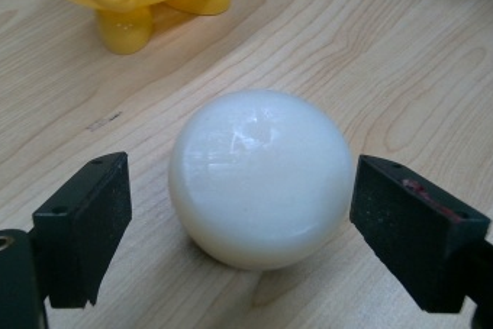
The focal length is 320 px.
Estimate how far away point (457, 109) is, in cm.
16.4
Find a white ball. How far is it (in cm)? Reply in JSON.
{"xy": [260, 174], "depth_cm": 10.1}
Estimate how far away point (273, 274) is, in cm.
12.2
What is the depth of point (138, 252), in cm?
12.6
